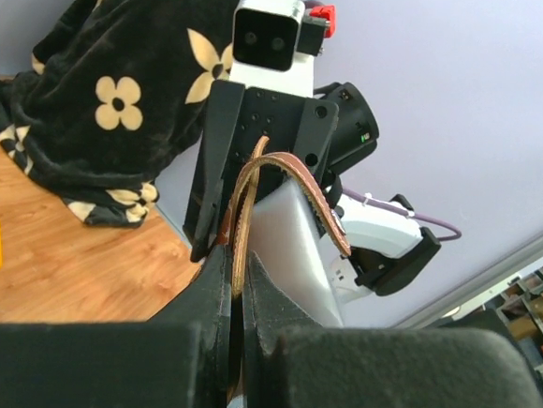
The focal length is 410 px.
Which one is closer up, the point at column 227, row 144 or the point at column 83, row 148?
Looks like the point at column 227, row 144.
Next, the distance between the point at column 168, row 49 and the point at column 139, row 38. A rough figure will do.
5 cm or so.
how far away is the point at column 139, row 38 from the camera in this shot
A rough figure will do.
I'd say 69 cm.
